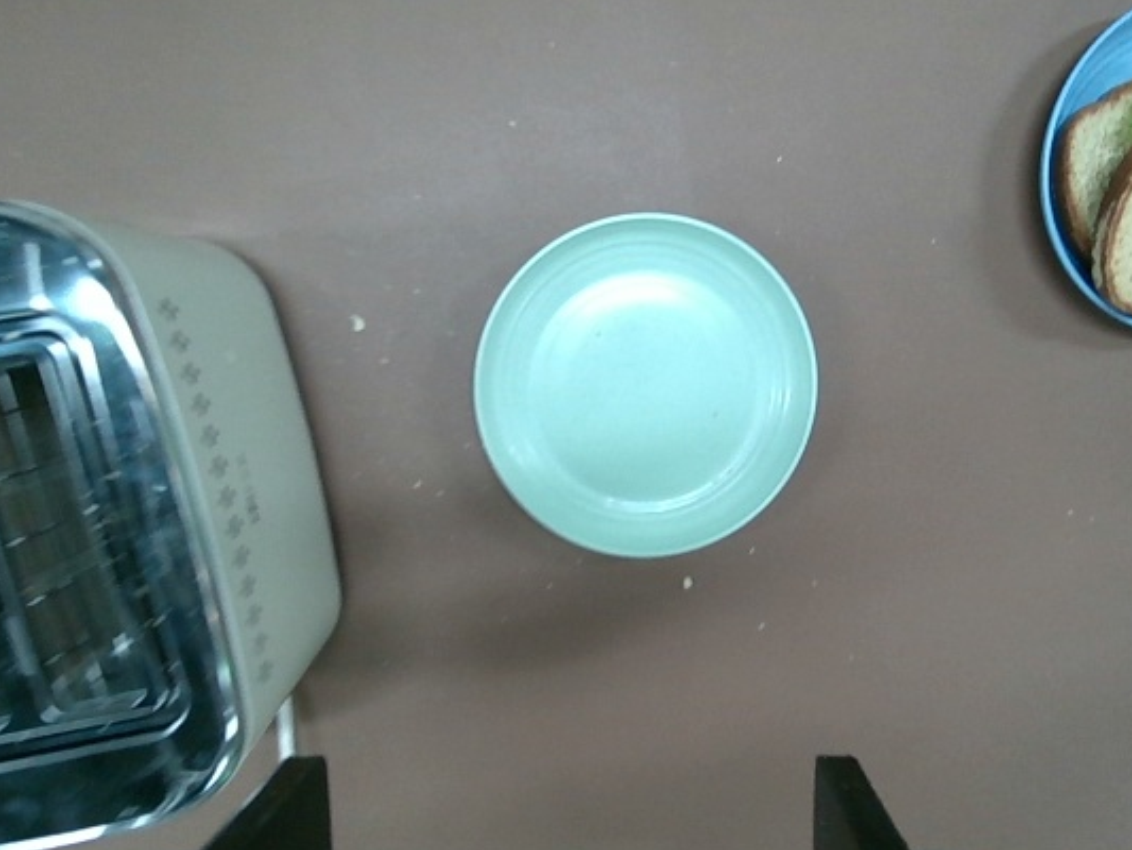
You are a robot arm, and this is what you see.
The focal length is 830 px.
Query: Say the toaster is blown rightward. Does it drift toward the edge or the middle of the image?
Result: the middle
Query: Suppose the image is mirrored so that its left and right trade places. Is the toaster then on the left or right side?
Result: right
